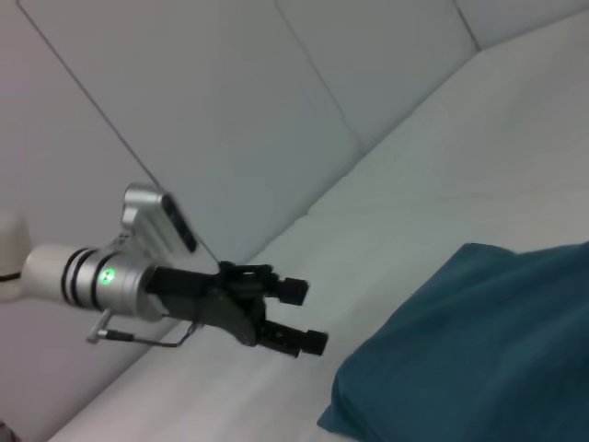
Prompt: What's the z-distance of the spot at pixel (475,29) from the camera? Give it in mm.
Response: 1283 millimetres.

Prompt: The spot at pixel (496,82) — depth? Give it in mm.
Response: 1035 millimetres.

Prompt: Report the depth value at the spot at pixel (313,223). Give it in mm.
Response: 979 millimetres.

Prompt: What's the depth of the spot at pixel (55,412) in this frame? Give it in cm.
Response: 88.3 centimetres.

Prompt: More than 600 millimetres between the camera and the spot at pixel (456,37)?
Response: Yes.

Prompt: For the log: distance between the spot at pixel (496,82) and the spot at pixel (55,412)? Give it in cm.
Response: 94.3 centimetres.

